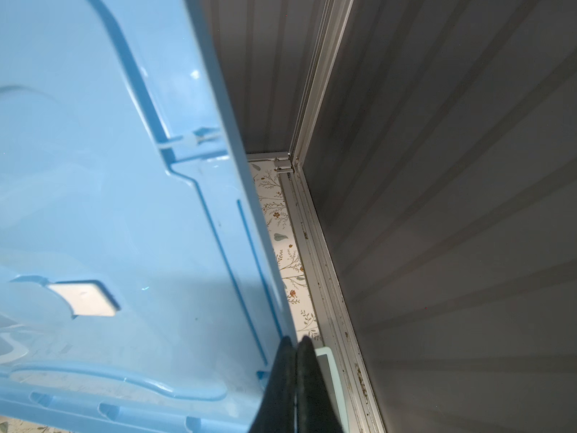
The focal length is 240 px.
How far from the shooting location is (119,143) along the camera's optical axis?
0.236ft

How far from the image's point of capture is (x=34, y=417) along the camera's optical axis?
0.615 ft

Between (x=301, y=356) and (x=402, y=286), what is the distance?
32.2cm

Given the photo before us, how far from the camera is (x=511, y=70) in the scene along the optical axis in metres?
0.189

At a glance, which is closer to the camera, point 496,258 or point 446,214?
point 496,258

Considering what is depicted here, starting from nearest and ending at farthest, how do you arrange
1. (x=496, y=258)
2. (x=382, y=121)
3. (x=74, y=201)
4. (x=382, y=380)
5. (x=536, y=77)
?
(x=74, y=201) < (x=536, y=77) < (x=496, y=258) < (x=382, y=121) < (x=382, y=380)

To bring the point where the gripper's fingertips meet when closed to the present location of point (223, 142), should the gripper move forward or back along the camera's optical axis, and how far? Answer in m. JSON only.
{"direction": "back", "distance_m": 0.030}

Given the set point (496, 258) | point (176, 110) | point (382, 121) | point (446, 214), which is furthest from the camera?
point (382, 121)

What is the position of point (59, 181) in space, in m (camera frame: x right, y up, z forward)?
(-0.079, 0.012, 0.087)

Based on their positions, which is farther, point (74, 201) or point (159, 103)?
point (74, 201)

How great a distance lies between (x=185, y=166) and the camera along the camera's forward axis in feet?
0.234

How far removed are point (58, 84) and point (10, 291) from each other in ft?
0.427

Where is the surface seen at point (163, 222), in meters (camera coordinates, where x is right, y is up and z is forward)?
(-0.042, -0.002, 0.084)

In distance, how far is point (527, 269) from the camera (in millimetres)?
197

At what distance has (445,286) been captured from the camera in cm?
27.9

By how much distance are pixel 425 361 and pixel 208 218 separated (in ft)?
1.231

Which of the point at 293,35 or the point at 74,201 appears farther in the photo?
the point at 293,35

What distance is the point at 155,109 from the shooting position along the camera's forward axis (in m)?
0.065

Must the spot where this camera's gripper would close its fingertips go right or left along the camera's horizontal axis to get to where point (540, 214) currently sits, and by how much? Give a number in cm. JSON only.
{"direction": "right", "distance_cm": 19.6}

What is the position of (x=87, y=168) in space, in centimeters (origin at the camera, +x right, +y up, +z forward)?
(-6.4, 1.4, 8.0)

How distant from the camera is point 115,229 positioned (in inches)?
3.56

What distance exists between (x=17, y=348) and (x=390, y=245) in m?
0.393

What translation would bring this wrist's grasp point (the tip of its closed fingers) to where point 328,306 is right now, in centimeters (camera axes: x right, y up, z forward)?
(8.3, -13.3, 42.6)

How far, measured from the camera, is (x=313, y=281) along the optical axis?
53.7 cm

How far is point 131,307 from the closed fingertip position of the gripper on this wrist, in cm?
7.8

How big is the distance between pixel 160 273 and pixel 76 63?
0.222ft

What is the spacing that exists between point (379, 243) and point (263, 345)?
13.07 inches
